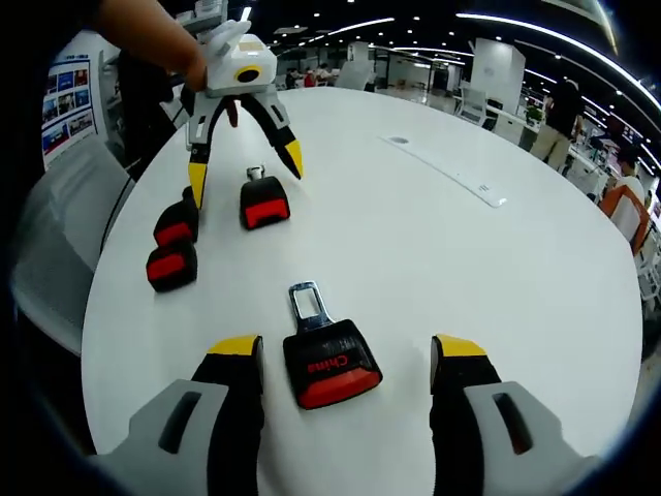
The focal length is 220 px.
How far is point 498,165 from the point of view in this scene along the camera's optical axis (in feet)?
1.298

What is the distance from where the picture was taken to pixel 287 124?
23.4 cm

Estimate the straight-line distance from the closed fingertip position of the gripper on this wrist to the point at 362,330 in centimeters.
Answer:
2.3

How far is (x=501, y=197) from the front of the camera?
283mm

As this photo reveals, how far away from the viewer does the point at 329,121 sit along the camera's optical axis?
1.724 feet

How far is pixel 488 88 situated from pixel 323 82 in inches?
137.56

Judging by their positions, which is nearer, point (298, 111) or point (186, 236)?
point (186, 236)

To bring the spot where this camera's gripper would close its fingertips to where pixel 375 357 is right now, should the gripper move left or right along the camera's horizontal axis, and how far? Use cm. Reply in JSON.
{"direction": "right", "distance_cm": 2.1}

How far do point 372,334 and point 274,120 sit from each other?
0.245m

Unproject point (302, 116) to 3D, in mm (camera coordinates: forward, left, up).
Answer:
(587, 109, 391)

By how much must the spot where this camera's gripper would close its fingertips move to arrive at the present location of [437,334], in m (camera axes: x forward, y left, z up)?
(0.014, -0.069, -0.005)

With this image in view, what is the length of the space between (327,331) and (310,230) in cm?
12.0

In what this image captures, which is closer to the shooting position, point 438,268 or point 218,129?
point 438,268

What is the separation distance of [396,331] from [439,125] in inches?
26.66

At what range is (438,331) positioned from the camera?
0.462ft

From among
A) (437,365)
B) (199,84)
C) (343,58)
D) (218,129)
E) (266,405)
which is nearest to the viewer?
(437,365)

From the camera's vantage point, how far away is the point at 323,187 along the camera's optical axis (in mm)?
279

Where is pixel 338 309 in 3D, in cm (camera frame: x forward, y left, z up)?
(15.6, 0.0, -4.9)

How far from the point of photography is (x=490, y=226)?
0.751 feet

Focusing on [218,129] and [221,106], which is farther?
[218,129]

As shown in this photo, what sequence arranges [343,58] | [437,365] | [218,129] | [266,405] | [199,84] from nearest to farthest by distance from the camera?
1. [437,365]
2. [266,405]
3. [199,84]
4. [218,129]
5. [343,58]

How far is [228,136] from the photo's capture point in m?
0.504

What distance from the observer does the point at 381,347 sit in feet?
0.442

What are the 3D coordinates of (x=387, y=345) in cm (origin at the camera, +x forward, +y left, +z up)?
(13.5, -3.4, -7.0)

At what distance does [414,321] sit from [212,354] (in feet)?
0.439

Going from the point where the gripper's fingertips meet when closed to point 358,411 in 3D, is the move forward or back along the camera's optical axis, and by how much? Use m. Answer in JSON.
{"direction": "back", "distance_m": 0.023}

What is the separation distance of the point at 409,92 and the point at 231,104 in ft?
20.825
